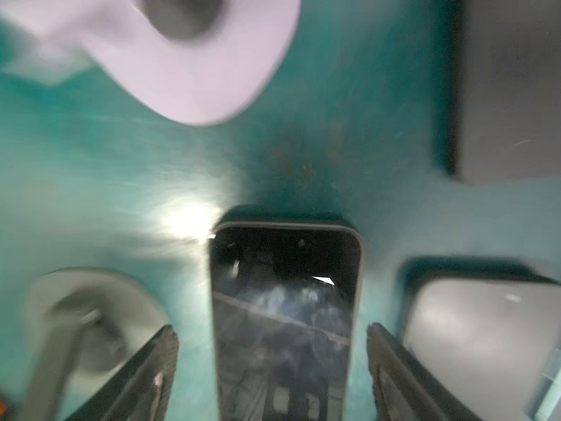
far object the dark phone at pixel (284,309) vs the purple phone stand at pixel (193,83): dark phone
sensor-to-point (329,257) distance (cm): 12
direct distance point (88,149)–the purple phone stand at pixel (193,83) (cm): 6
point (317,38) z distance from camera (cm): 10
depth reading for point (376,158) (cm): 11
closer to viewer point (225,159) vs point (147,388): point (147,388)
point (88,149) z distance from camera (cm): 11
